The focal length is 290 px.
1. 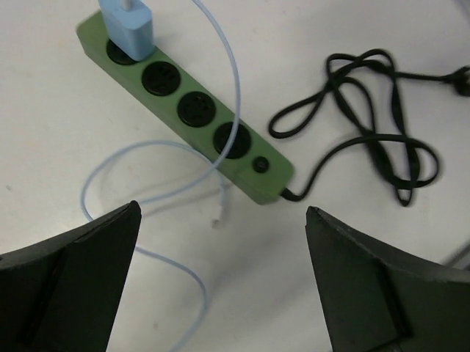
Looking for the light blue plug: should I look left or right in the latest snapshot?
left

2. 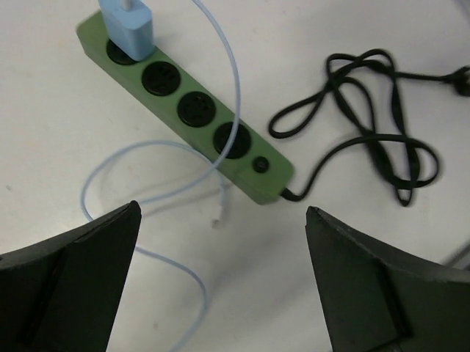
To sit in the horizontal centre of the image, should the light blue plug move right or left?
right

